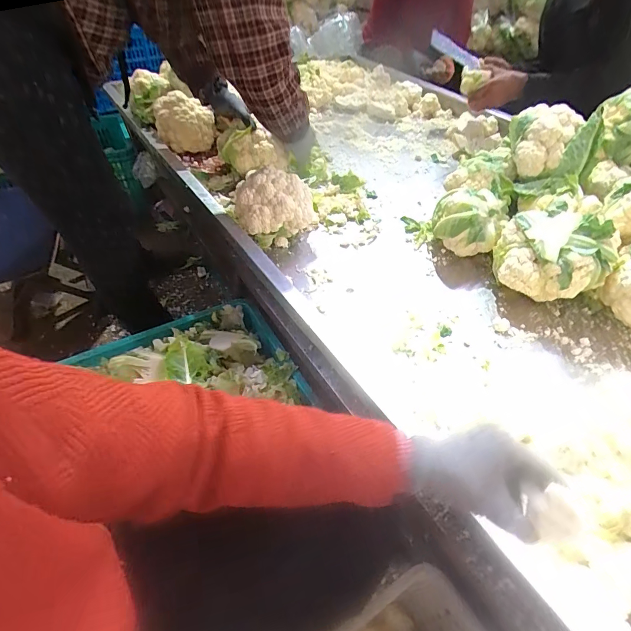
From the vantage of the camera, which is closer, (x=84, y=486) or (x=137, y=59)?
(x=84, y=486)

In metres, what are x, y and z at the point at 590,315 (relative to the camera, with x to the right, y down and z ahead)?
(0.517, -0.001, 0.719)

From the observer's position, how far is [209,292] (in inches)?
48.05

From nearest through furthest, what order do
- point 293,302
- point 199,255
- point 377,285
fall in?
point 293,302, point 377,285, point 199,255

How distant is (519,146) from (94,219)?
870 millimetres

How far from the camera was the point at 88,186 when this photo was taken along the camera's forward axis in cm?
70.7

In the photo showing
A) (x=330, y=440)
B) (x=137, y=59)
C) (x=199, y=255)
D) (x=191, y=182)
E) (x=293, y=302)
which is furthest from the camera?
(x=137, y=59)

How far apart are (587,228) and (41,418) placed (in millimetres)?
782

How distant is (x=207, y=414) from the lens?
0.335m

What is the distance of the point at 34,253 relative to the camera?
1.150m

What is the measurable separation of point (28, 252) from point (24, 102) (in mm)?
722

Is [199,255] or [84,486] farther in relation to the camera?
[199,255]

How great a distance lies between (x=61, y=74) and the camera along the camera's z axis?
23.61 inches

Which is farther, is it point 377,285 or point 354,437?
point 377,285

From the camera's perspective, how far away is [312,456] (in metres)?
0.333

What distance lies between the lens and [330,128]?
1.255m

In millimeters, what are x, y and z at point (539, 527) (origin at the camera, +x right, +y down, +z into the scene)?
(193, 183, 330)

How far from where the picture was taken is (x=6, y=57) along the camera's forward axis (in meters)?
0.537

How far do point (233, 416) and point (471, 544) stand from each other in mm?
314

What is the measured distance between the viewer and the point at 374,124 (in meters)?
1.262

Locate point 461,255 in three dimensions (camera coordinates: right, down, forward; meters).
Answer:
(0.307, -0.126, 0.805)

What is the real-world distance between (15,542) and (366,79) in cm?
161.9

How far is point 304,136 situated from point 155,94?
46.9 centimetres
